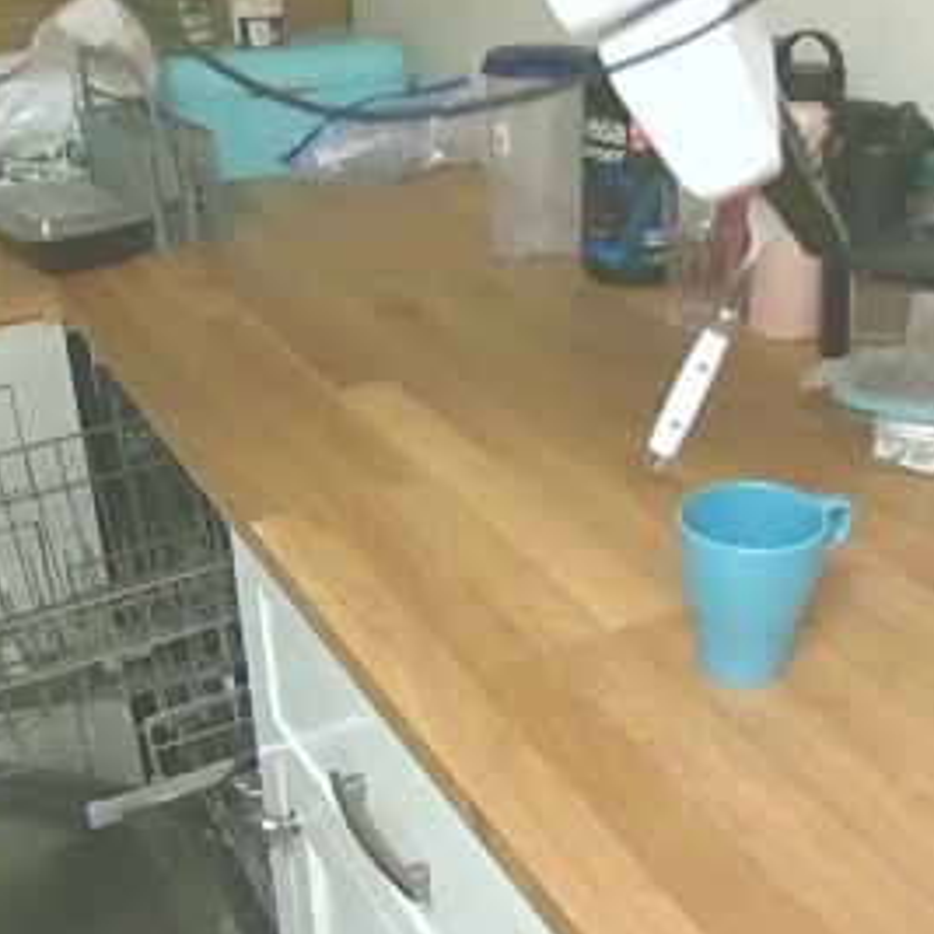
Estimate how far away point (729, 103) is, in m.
0.510
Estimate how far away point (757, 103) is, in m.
0.592
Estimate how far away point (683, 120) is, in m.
0.517
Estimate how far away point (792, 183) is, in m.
0.626
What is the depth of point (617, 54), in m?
0.506
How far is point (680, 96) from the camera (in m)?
0.511
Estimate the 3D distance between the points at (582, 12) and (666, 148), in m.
0.059
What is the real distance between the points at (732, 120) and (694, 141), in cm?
1.6
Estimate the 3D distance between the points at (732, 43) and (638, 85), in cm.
5.0
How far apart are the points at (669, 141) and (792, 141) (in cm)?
11.1
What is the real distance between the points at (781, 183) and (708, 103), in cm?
12.5
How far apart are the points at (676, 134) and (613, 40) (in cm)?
4.2
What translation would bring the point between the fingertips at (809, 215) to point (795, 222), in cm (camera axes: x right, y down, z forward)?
-0.8, 0.5, -0.6
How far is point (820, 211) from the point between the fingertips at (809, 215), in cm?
1.2
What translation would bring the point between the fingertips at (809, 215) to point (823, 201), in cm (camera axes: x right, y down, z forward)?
0.3, -0.3, -1.6
